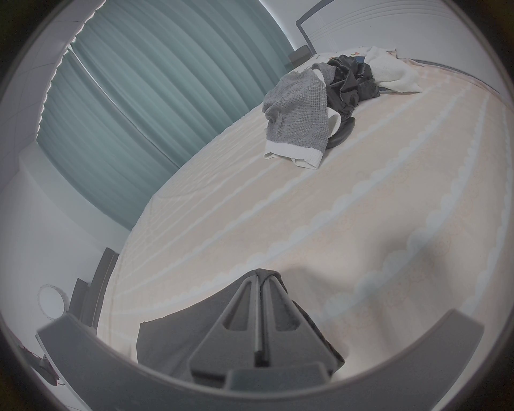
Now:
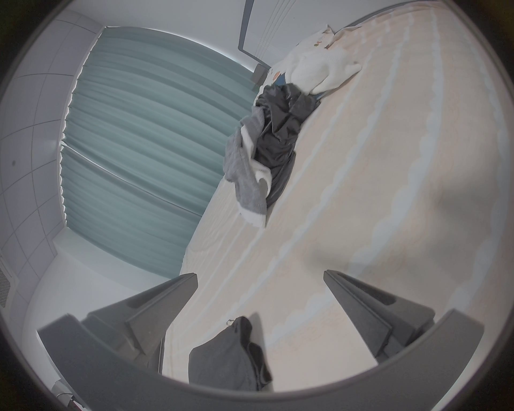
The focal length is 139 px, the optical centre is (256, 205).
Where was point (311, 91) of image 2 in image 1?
[379, 82]
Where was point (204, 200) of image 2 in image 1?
[188, 153]
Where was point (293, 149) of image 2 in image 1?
[351, 115]
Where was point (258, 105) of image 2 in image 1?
[332, 64]
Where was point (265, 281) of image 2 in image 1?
[330, 222]
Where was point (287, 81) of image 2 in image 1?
[365, 62]
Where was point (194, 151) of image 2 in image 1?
[199, 97]
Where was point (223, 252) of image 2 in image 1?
[225, 194]
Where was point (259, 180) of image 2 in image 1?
[330, 116]
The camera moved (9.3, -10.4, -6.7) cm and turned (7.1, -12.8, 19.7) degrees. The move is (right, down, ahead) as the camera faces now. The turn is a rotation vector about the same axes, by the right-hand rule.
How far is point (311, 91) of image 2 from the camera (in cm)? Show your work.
Same point in image 1: (379, 82)
Lens distortion: too large to triangulate
Depth ≈ 23.1 cm
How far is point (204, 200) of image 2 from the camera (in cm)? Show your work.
Same point in image 1: (188, 153)
Lens distortion: too large to triangulate
Depth ≈ 163.6 cm
